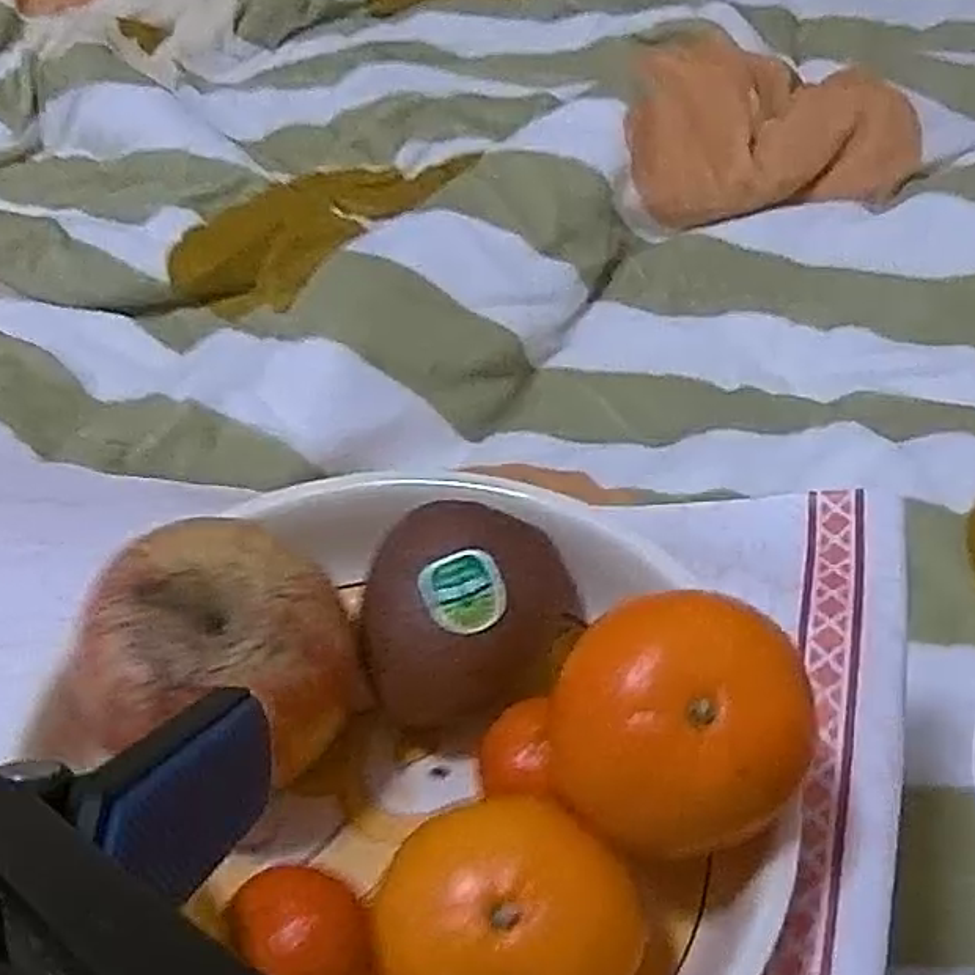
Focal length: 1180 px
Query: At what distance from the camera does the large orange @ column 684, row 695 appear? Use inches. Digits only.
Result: 9.3
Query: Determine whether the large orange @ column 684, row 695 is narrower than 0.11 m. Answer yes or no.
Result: Yes
